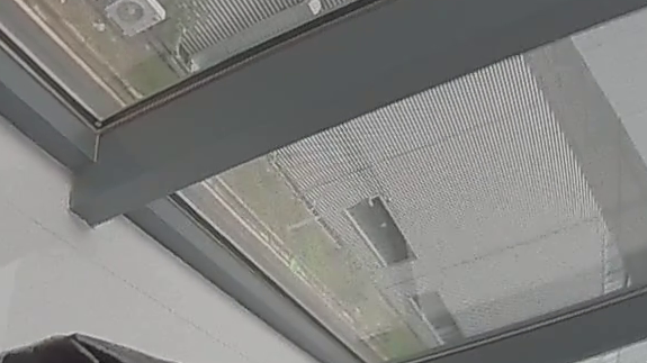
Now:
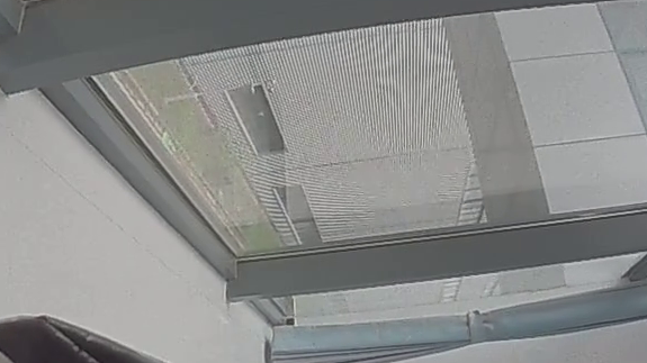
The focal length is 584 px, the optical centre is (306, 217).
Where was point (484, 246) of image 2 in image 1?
[634, 310]
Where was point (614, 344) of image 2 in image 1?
out of view
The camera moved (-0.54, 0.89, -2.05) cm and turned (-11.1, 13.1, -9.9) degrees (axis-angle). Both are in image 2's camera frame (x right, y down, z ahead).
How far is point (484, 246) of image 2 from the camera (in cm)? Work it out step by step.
In image 1: (634, 310)
Lens distortion: too large to triangulate
Depth by eye ≈ 221.5 cm
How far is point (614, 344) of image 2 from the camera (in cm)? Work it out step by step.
In image 1: out of view, so can't triangulate
Depth by eye ≈ 279.6 cm
